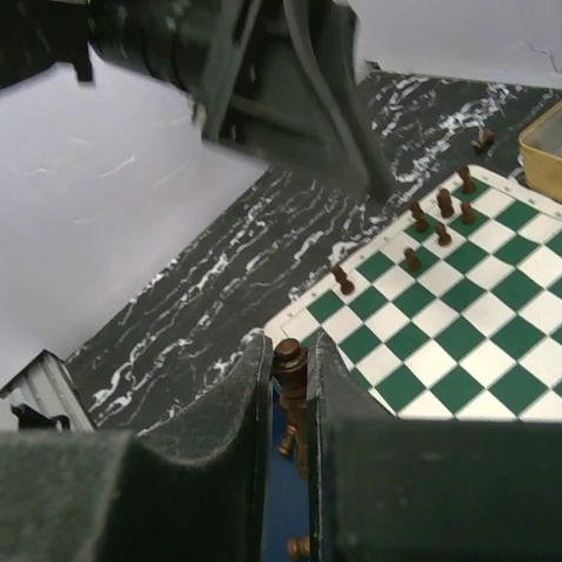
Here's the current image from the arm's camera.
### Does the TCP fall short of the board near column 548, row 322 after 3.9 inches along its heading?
Yes.

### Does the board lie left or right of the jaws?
Easy: right.

